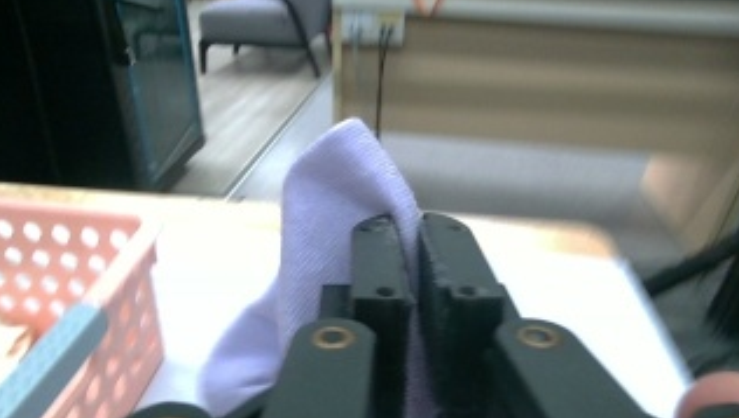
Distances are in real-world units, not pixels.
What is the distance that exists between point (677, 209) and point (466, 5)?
1039 millimetres

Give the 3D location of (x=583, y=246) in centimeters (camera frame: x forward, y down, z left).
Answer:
(38.8, 2.9, -16.3)

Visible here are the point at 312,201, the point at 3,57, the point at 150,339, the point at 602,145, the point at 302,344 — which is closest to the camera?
the point at 302,344

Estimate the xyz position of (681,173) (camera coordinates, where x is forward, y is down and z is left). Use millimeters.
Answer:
(1734, -119, -1061)

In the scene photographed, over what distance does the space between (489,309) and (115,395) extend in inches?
7.93

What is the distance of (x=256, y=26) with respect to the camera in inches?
125.22

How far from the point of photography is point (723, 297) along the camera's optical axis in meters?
1.255

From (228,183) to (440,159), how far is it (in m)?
0.896

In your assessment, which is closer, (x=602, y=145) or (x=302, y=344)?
(x=302, y=344)

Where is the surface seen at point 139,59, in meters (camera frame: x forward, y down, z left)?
(1.546, -0.451, 0.696)

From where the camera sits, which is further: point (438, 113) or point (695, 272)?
point (438, 113)

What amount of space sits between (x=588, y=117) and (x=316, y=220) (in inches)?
58.94

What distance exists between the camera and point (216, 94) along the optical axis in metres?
3.004

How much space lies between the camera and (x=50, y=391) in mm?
152

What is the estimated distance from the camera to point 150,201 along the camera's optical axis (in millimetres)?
455

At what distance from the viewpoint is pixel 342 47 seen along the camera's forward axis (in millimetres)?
1423

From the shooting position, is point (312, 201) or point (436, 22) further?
point (436, 22)

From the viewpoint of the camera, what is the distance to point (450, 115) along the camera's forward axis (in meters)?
1.473

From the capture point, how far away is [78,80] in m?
1.332

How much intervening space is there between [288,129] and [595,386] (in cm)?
249.7

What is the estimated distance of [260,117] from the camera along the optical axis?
2625 mm

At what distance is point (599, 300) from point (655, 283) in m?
1.091

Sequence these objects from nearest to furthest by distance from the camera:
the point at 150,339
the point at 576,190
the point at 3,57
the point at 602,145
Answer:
1. the point at 150,339
2. the point at 3,57
3. the point at 602,145
4. the point at 576,190
